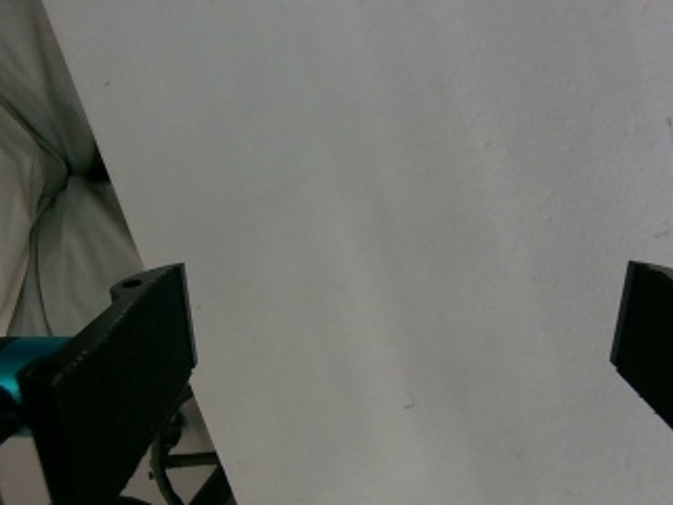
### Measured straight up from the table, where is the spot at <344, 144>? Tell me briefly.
Its height is 0 millimeters.

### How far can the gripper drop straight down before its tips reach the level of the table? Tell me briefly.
The drop is 85 millimeters.

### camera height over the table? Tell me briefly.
It's 196 millimeters up.

